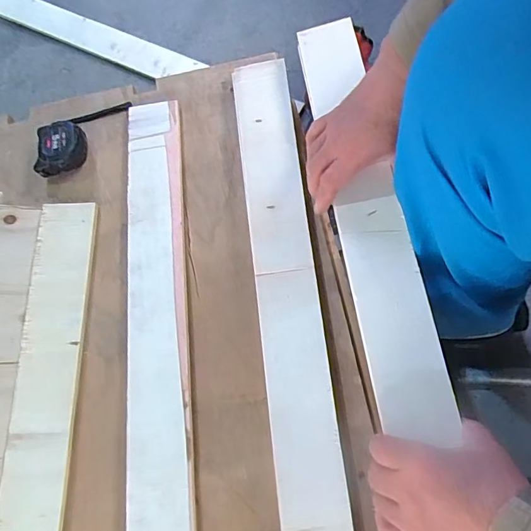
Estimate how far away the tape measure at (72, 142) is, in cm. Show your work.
Edge pixels: (36, 131), (132, 105)
True size ≈ 13.7 cm
Size in the image = √((132 − 36)² + (131 − 105)²) = 99 px
Focal length ≈ 440 px
Distance = focal length × true size ÷ size in the image = 440 × 13.7 ÷ 99 = 60.9 cm
